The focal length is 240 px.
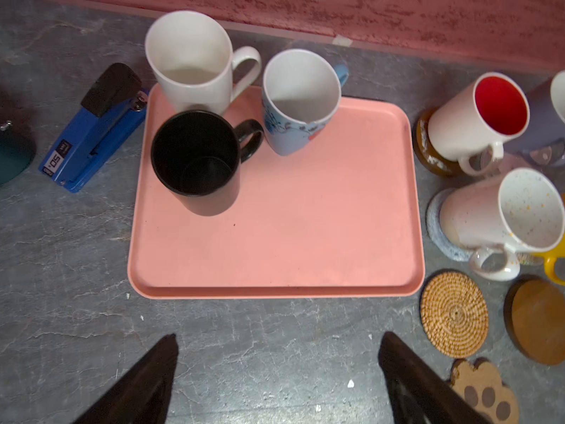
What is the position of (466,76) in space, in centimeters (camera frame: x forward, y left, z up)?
(43.1, -32.9, 22.6)

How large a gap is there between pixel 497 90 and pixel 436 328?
312 mm

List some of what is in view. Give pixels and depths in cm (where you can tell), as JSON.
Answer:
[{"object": "plain white mug", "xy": [191, 62]}, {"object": "rattan coaster", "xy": [454, 313], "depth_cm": 34.0}, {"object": "tray", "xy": [308, 239], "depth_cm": 32.5}, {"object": "bare counter", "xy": [34, 293], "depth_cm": 26.1}, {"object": "black mug", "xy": [198, 165], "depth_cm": 30.9}, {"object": "light blue mug", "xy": [299, 106]}]

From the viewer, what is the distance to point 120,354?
0.266 m

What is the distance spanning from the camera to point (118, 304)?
27.4cm

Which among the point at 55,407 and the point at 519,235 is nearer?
the point at 55,407

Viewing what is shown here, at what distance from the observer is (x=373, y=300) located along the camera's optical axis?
1.079 feet

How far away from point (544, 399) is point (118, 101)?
26.51 inches

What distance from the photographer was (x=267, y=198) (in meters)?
0.325

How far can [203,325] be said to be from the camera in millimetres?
286

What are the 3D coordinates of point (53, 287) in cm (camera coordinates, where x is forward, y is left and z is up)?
(26.6, 25.9, -8.0)

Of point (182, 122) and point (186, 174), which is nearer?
point (182, 122)

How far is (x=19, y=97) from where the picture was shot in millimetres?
295

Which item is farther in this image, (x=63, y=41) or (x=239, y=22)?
(x=239, y=22)

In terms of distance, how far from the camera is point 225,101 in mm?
274

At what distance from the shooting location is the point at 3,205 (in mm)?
271

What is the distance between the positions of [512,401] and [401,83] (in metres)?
0.463

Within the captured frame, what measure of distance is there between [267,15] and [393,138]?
27.4cm
